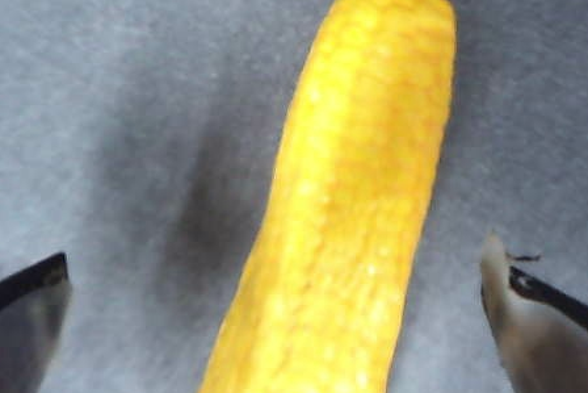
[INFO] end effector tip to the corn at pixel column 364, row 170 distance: 3.3 centimeters
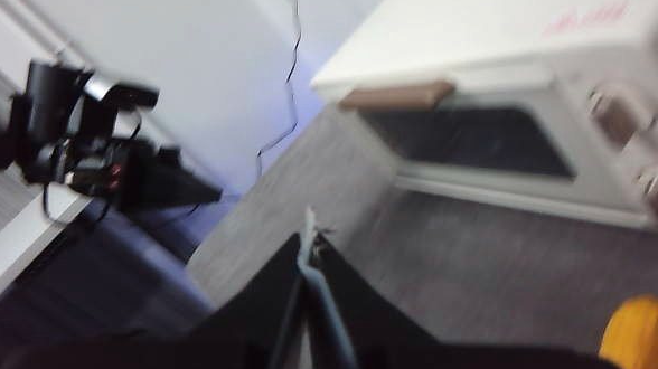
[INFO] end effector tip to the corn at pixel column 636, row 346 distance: 28.4 centimeters
